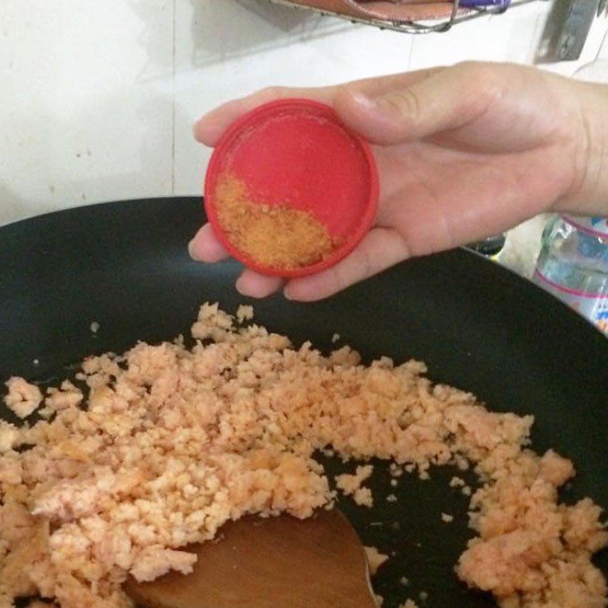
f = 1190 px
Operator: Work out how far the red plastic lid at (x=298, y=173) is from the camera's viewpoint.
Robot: 426 mm
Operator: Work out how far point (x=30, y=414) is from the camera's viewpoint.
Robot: 460 mm
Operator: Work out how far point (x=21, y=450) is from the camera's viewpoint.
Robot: 446 mm
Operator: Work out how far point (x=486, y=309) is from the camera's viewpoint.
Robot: 496 mm
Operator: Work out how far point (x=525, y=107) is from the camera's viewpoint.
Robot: 433 mm
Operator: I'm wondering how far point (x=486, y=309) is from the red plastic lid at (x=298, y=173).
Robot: 116 mm
